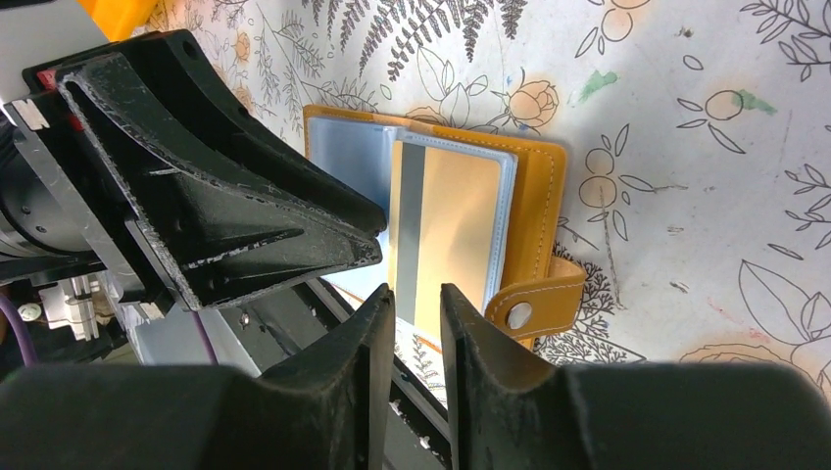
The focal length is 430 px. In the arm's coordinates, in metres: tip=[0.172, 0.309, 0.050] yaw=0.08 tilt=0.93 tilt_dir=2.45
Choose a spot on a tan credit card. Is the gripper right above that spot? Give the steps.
Tan credit card: pixel (459, 230)
Where the gripper would land: (469, 270)
Error right in the image ≈ -0.005 m
Error up in the image ≈ 0.015 m
Image right, in the arm's axes = (cos(yaw), sin(yaw)) = (cos(0.08), sin(0.08)) = (0.997, 0.080)
Image up, in the arm's axes = (-sin(yaw), cos(yaw)) = (-0.080, 0.997)
Move = error right · image right + error up · image up = -0.005 · (0.997, 0.080) + 0.015 · (-0.080, 0.997) = (-0.006, 0.015) m
Goal = tip + move = (0.172, 0.309) + (-0.006, 0.015) = (0.166, 0.324) m
Distance to move = √((-0.006)² + 0.015²) = 0.016 m
Lined up (within 0.02 m)? 0.016 < 0.02, so yes
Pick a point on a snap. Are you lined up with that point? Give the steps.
Snap: pixel (519, 315)
Where the gripper would land: (469, 270)
Error right in the image ≈ 0.033 m
Error up in the image ≈ -0.003 m
Image right, in the arm's axes = (cos(yaw), sin(yaw)) = (cos(0.08), sin(0.08)) = (0.997, 0.080)
Image up, in the arm's axes = (-sin(yaw), cos(yaw)) = (-0.080, 0.997)
Move = error right · image right + error up · image up = 0.033 · (0.997, 0.080) + (-0.003) · (-0.080, 0.997) = (0.033, 0.000) m
Goal = tip + move = (0.172, 0.309) + (0.033, 0.000) = (0.205, 0.309) m
Distance to move = √(0.033² + 0.000²) = 0.033 m
Lined up (within 0.02 m)? 0.033 ≥ 0.02, so no
